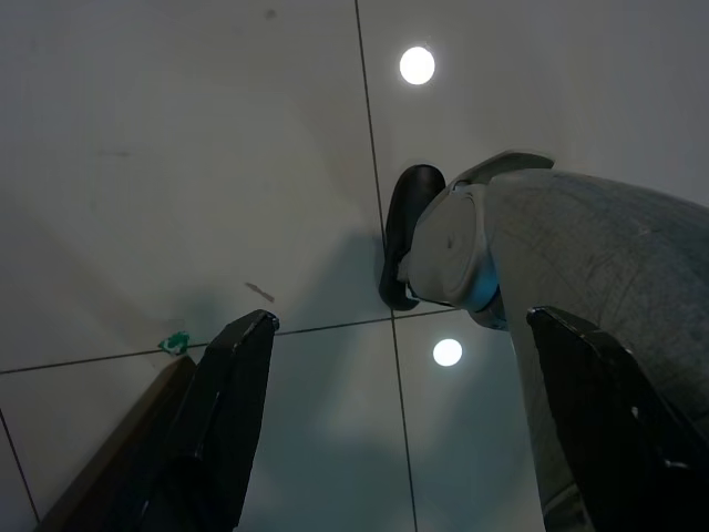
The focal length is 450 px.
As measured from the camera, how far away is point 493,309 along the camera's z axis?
0.801ft

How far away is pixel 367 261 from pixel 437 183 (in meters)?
0.14

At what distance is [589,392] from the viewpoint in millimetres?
83

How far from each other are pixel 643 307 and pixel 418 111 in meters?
0.52

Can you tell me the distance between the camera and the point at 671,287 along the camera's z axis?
0.11m

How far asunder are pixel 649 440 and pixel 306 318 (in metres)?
0.56

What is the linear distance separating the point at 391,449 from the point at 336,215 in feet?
1.14

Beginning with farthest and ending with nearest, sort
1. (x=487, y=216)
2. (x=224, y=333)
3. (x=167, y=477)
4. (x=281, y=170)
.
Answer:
(x=281, y=170)
(x=487, y=216)
(x=224, y=333)
(x=167, y=477)

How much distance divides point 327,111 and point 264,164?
105 millimetres

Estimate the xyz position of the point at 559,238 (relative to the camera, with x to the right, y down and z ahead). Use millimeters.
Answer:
(68, -9, 152)

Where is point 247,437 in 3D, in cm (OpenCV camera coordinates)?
(-2.1, 3.3, 8.7)

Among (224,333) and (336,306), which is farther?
(336,306)

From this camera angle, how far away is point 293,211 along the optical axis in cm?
58.9

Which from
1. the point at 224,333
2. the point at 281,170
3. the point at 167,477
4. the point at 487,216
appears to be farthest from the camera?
the point at 281,170

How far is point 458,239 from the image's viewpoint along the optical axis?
0.26 metres

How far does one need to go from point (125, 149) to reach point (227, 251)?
0.592 feet

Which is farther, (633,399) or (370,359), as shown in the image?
(370,359)

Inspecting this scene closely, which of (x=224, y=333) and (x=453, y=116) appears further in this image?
(x=453, y=116)

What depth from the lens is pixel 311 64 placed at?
1.848 feet

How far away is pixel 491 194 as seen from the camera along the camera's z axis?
9.02 inches

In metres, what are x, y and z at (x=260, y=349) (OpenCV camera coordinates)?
(-0.022, 0.019, 0.100)

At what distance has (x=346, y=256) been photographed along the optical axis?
23.85 inches

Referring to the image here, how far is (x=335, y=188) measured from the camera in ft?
1.93
